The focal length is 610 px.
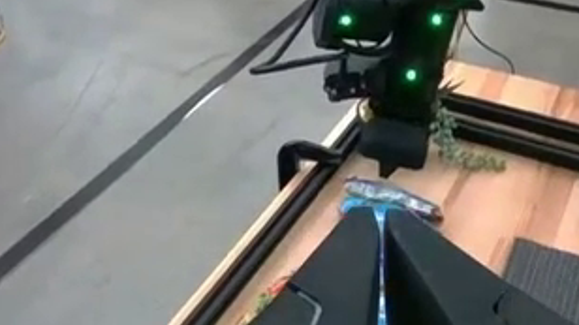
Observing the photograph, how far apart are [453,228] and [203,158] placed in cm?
152.4

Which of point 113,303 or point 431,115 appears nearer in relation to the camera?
point 431,115

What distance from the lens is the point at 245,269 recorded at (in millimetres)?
657

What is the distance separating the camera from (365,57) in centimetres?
58.3

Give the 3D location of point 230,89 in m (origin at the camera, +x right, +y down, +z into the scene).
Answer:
(-0.234, -0.295, 2.442)

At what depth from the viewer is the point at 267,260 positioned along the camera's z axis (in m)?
0.676

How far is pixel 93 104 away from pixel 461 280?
8.264 feet

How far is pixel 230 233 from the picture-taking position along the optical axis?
185.6 centimetres

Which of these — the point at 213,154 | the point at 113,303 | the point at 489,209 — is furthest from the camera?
the point at 213,154

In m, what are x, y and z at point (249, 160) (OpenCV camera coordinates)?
(-0.135, -0.009, 2.099)

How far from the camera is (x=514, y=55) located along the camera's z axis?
8.197 ft

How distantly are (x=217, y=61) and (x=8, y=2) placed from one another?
1.373 m

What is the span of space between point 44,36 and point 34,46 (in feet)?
0.265

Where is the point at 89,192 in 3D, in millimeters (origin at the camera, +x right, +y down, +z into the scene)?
(-662, 97, 2067)

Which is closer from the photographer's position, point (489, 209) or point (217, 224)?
point (489, 209)

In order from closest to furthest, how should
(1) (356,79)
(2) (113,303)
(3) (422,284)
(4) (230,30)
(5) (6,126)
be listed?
(3) (422,284) < (1) (356,79) < (2) (113,303) < (5) (6,126) < (4) (230,30)

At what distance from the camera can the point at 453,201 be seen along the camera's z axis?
2.360 ft

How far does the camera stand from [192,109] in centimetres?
236.5

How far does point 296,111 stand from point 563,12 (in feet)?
4.619

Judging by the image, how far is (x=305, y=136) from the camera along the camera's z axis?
217.7 cm

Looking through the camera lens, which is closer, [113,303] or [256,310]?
[256,310]

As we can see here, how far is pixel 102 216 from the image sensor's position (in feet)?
6.451

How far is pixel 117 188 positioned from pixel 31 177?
1.098 ft
